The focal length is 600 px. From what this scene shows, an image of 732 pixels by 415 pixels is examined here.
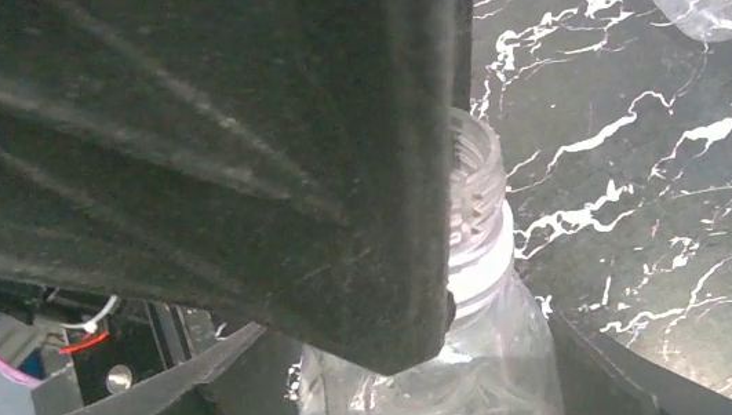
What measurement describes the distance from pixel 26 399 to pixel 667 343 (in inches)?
17.66

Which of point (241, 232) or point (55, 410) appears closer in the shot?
point (241, 232)

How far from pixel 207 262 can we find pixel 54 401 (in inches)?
17.57

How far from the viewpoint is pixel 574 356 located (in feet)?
0.373

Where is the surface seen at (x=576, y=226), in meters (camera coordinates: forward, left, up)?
(0.356, -0.129, -0.012)

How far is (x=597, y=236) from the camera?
1.146 ft

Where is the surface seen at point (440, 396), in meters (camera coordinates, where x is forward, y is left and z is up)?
(0.110, -0.014, -0.036)

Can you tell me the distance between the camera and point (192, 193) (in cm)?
6.7

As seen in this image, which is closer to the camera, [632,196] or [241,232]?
[241,232]

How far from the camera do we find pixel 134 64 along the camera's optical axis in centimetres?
5.3

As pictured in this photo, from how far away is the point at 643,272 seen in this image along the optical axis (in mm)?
333

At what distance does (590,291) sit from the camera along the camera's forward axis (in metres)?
0.340

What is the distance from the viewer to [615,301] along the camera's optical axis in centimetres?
33.3

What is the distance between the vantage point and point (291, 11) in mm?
50

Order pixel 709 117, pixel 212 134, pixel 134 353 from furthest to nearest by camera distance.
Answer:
pixel 134 353 > pixel 709 117 > pixel 212 134

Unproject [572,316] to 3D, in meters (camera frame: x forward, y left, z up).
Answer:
(0.338, -0.122, -0.064)

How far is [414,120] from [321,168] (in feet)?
0.038

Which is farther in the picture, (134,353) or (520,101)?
(134,353)

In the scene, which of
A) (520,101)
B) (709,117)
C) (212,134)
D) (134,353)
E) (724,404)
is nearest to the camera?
(212,134)

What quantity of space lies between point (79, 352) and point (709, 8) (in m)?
0.479

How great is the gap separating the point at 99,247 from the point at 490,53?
38.9 centimetres

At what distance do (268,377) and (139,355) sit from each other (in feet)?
1.113

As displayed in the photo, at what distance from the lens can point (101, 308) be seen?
0.437m
